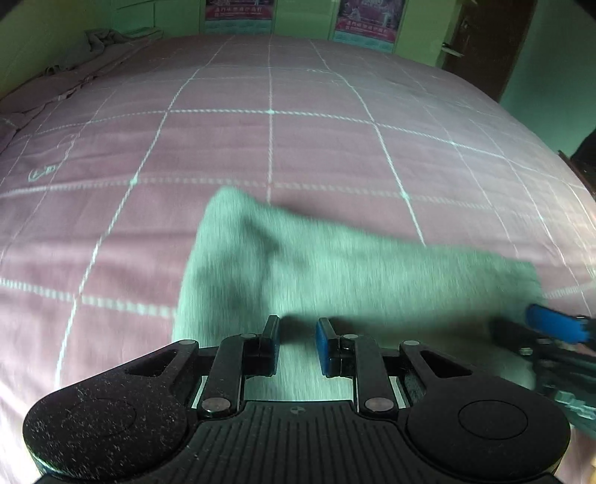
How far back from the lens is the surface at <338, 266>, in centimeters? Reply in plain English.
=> In camera coordinates, the surface at <338, 266> has a depth of 18.1 cm.
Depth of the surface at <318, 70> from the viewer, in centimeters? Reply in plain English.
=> The surface at <318, 70> lies at roughly 51.3 cm from the camera.
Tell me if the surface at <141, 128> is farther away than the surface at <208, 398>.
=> Yes.
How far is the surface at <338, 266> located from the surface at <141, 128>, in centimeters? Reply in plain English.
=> The straight-line distance between the surface at <338, 266> and the surface at <141, 128> is 31.2 cm.
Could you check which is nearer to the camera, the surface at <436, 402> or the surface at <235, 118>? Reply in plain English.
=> Looking at the surface at <436, 402> and the surface at <235, 118>, the camera sits closer to the surface at <436, 402>.
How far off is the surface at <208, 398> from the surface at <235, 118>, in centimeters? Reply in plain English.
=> The surface at <235, 118> and the surface at <208, 398> are 34.5 cm apart.
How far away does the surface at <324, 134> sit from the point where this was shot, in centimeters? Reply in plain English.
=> The estimated depth of the surface at <324, 134> from the camera is 32.8 cm.
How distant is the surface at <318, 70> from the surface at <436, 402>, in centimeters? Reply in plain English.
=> The real-world distance between the surface at <436, 402> and the surface at <318, 70> is approximately 64.1 cm.
